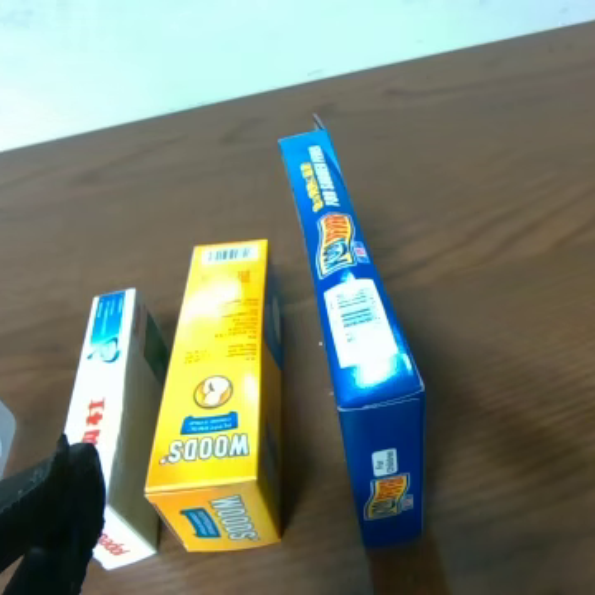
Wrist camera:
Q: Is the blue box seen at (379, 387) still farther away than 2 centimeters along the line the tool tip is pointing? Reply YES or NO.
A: YES
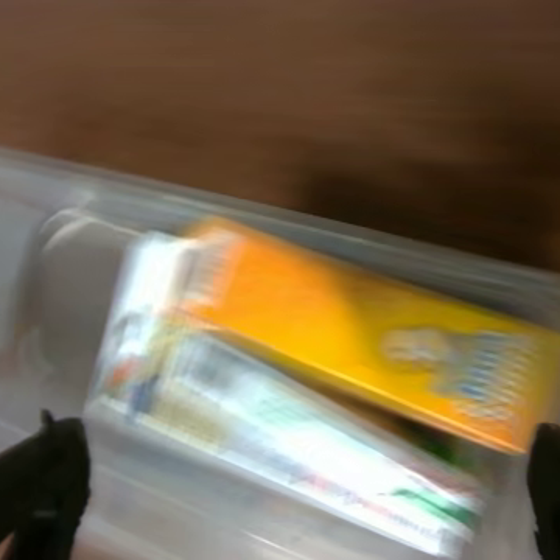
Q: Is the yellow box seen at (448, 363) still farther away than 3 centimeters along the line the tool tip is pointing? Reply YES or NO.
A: YES
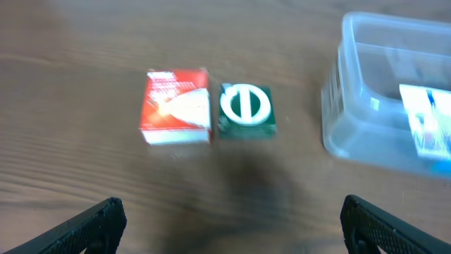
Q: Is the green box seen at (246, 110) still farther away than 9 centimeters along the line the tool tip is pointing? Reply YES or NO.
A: YES
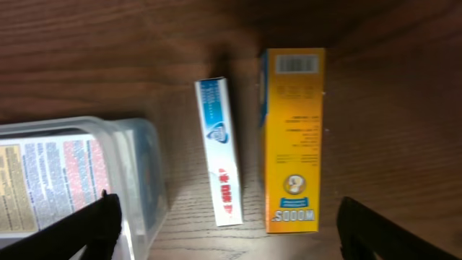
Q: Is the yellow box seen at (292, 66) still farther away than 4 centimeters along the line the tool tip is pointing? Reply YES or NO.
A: YES
